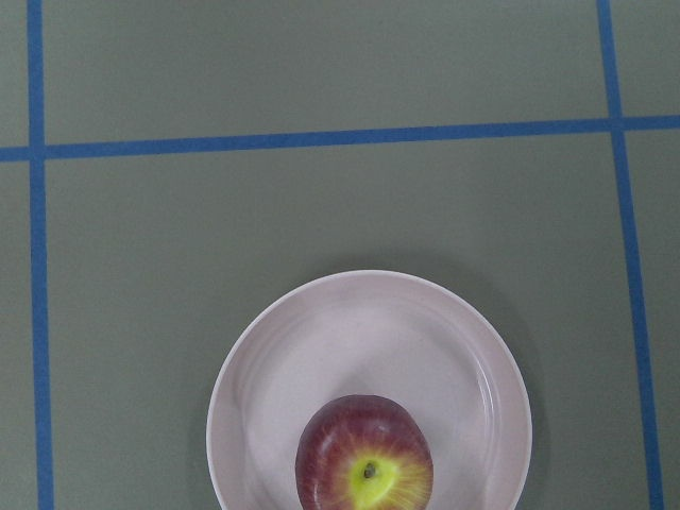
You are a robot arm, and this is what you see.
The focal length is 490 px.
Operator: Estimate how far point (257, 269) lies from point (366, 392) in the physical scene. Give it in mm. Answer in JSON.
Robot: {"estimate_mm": 109}
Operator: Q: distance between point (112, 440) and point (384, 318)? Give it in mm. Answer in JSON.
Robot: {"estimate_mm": 193}
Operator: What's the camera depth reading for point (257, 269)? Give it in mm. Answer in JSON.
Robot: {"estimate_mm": 330}
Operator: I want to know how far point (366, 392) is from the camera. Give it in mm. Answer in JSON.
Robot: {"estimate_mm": 324}
